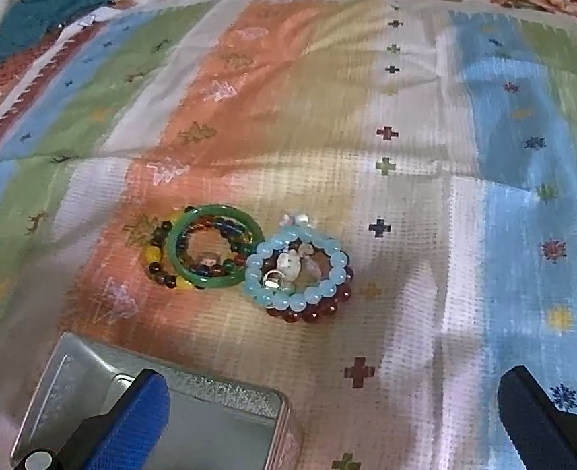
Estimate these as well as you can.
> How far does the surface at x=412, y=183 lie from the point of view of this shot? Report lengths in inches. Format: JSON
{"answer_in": 12.6}
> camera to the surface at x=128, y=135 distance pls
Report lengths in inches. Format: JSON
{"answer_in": 16.7}
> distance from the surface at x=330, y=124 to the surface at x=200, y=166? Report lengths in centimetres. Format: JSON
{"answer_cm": 12.9}
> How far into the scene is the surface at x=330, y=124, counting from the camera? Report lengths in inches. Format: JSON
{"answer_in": 15.2}
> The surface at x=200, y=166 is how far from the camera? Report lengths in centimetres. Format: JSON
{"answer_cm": 36.5}
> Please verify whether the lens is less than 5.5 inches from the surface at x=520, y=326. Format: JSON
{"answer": false}
